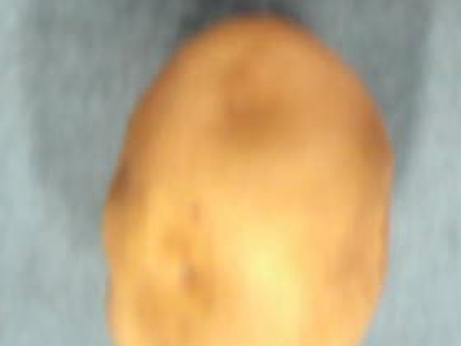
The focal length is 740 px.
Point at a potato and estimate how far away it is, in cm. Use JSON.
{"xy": [251, 236], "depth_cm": 13.9}
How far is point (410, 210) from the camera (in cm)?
20.8
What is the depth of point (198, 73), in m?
0.15
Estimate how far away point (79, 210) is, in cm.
20.3
